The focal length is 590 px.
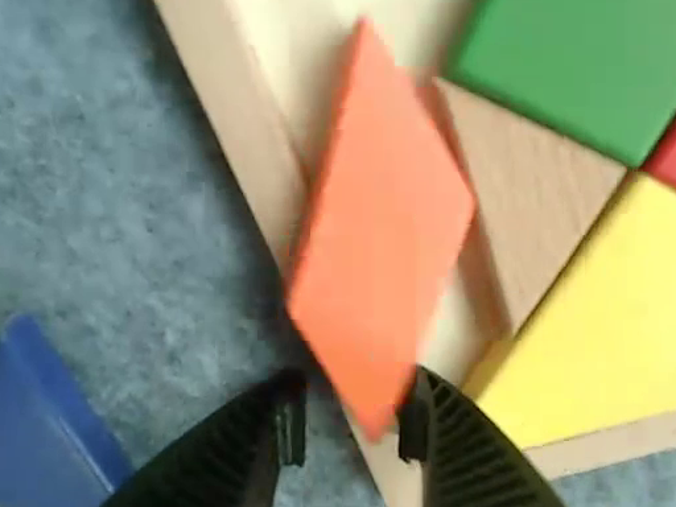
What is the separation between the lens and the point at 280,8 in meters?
0.092

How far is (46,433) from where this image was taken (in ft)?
0.378

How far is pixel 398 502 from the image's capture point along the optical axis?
12.5cm

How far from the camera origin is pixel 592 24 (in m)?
0.086

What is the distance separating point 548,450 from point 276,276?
6.4 centimetres

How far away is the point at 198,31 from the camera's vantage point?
3.51 inches

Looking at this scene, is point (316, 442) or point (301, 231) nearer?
point (301, 231)

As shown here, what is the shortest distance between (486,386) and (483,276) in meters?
0.021

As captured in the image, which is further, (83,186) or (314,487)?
(314,487)

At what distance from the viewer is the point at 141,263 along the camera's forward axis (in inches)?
4.38

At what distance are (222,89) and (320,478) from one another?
84 millimetres

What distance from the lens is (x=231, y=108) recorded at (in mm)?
94

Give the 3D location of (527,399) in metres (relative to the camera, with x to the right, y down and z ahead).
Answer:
(0.036, 0.027, 0.111)

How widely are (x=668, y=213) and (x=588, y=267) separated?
15 millimetres

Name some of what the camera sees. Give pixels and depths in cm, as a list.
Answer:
- blue triangle (36,424): 11.4 cm
- orange parallelogram (378,225): 9.7 cm

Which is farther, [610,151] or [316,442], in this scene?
[316,442]

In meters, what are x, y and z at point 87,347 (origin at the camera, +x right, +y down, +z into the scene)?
(-0.049, 0.019, 0.118)

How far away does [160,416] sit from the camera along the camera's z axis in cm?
12.4
